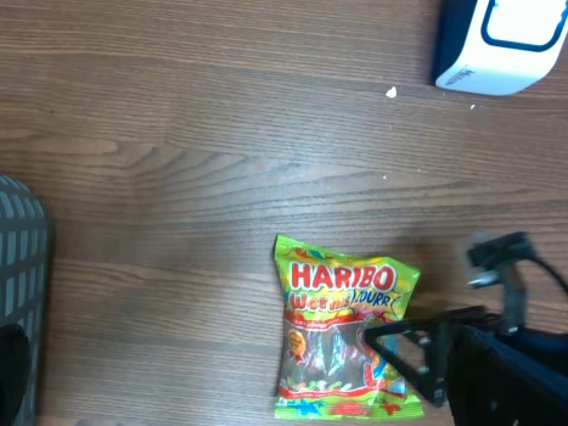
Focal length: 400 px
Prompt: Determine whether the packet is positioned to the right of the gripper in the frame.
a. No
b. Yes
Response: b. Yes

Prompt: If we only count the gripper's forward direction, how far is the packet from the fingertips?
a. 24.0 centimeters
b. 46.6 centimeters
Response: a. 24.0 centimeters

